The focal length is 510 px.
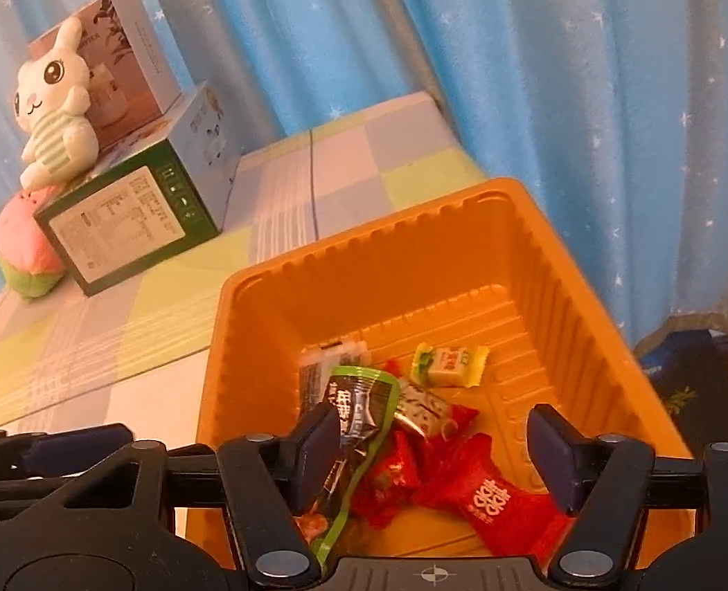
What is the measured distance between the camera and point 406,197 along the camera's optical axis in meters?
0.478

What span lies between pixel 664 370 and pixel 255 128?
0.986 m

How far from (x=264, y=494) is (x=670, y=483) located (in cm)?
6.9

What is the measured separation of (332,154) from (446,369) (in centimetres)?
39.2

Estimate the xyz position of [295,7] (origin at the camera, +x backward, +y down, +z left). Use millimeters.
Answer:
(-710, -441, 118)

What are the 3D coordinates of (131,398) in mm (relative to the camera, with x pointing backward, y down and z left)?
(-408, 87, 201)

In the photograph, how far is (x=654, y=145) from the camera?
72.9 cm

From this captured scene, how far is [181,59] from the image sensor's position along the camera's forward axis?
70.1 centimetres

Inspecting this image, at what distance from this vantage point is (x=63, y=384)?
464mm

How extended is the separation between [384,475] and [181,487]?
0.579ft

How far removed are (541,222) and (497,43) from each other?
1.747ft

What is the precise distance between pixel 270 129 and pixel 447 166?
373mm

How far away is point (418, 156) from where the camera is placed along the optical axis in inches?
21.16

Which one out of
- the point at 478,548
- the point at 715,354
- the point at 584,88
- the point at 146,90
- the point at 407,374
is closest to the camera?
the point at 478,548

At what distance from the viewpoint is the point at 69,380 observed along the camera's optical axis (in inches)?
18.22

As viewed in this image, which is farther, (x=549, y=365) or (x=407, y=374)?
(x=407, y=374)

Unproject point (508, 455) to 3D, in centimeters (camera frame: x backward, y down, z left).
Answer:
(-25.4, 8.4, -7.3)

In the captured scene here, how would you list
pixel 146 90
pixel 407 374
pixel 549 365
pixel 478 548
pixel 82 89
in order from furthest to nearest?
pixel 146 90, pixel 82 89, pixel 407 374, pixel 549 365, pixel 478 548

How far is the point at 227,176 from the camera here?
0.639 meters

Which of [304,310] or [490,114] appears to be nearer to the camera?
[304,310]

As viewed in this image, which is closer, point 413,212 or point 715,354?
point 413,212

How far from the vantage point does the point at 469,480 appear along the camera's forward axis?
0.718ft

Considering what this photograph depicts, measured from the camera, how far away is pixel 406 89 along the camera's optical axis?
28.31 inches
